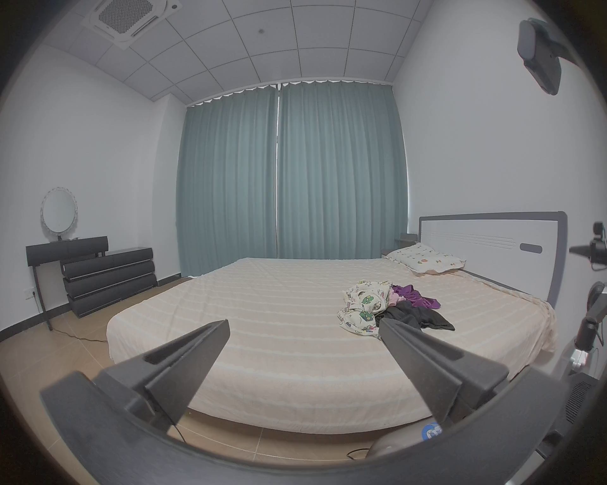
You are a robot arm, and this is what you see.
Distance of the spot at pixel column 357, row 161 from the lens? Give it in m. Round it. 1.87 m from the camera.
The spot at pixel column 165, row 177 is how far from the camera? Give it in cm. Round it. About 187 cm.
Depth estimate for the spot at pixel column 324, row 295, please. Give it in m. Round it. The camera is 0.80 m from the spot at pixel column 324, row 295.
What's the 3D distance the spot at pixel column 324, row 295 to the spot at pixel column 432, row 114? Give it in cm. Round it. ~195 cm
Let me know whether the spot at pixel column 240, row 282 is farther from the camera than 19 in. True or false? True.
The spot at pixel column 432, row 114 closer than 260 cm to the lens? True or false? True.
